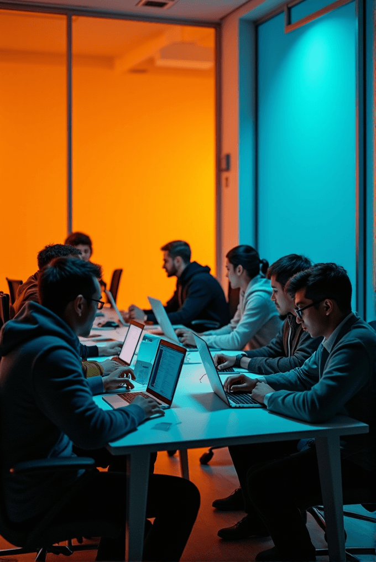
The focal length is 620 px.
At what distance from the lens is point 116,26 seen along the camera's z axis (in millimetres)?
6336

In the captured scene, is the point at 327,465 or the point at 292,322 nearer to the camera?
the point at 327,465

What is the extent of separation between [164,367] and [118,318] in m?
2.70

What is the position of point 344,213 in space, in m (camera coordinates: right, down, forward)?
(1.21, -0.52, 4.81)

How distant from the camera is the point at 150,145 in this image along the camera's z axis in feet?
21.3

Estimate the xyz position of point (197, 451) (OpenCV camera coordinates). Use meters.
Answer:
(0.06, 1.12, 4.11)

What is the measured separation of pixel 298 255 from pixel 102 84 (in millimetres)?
3857

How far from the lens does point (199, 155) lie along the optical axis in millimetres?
6684

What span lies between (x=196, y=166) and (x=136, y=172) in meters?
0.67

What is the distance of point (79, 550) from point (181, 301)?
2.75 metres

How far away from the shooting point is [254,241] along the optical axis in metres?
6.40

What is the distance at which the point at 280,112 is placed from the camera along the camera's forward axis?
587 centimetres

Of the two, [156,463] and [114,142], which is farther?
[114,142]

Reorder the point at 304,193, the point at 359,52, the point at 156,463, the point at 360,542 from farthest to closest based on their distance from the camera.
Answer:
the point at 304,193
the point at 359,52
the point at 156,463
the point at 360,542

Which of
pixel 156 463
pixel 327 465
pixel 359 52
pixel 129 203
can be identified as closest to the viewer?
pixel 327 465

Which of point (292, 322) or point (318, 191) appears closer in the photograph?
point (292, 322)

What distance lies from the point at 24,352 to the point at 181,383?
107 cm

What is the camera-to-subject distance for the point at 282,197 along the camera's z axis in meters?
5.82

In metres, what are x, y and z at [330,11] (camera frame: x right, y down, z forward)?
(1.12, -2.12, 4.90)

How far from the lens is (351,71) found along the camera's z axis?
468cm

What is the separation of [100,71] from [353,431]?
5.19 metres

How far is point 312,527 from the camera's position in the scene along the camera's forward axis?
2.93 meters

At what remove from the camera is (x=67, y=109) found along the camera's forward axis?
245 inches
